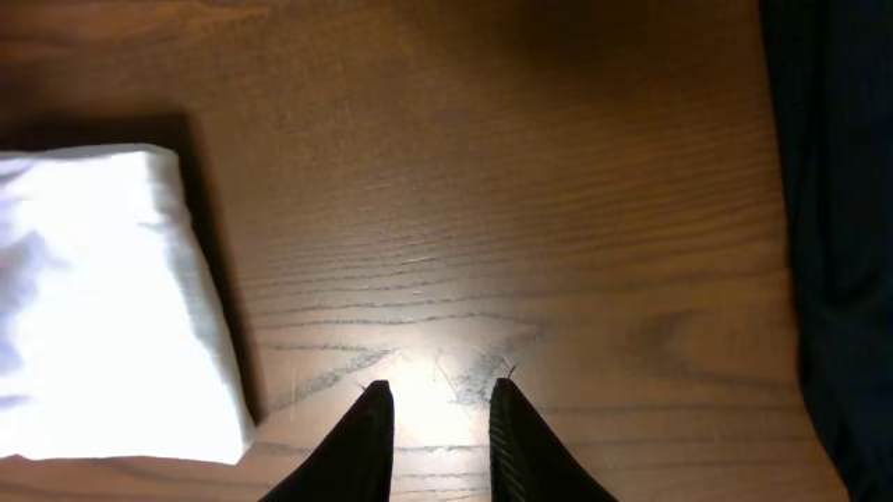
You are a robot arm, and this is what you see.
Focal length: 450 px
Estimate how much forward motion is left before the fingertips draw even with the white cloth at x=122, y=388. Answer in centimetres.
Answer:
13.2 cm
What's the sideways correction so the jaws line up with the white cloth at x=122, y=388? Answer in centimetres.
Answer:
Left 18.9 cm
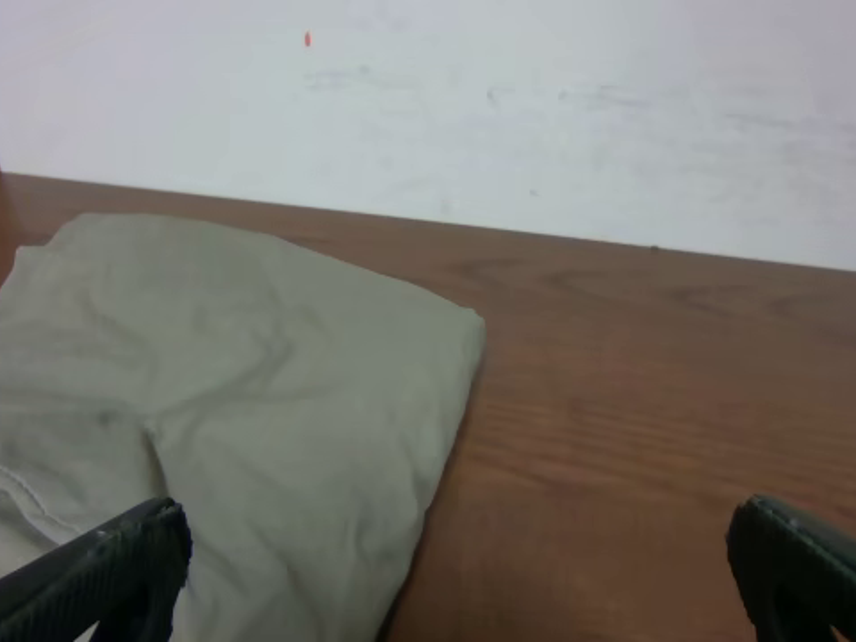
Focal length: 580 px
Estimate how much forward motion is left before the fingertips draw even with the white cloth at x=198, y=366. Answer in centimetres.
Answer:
18.3 cm
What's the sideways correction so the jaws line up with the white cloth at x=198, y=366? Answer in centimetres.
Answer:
Left 13.4 cm
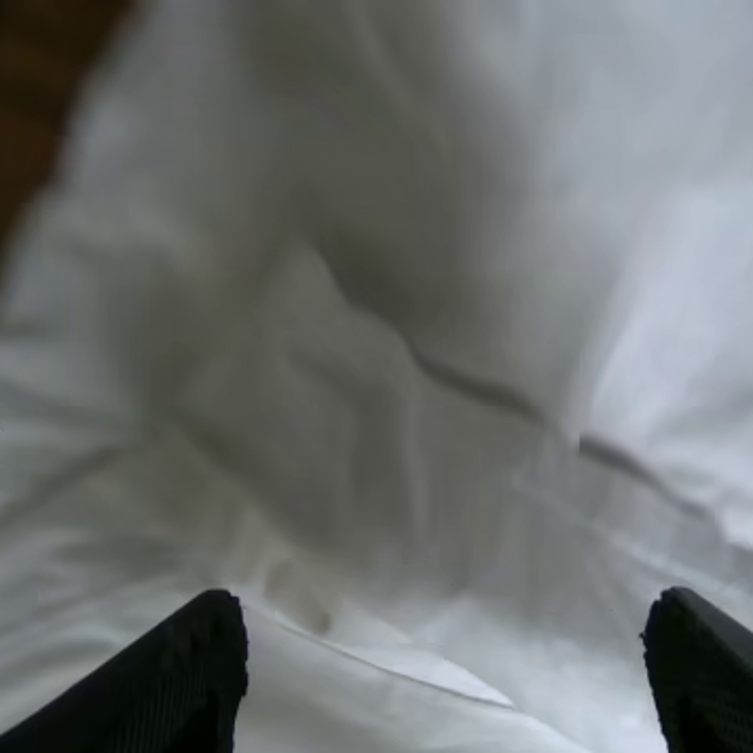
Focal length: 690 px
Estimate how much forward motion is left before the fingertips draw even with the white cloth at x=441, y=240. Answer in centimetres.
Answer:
9.4 cm
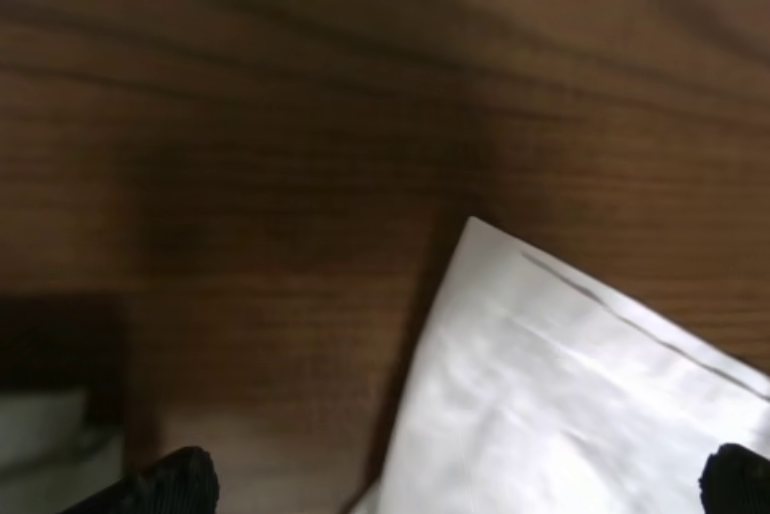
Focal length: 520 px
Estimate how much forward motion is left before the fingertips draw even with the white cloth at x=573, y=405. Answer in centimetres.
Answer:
7.1 cm
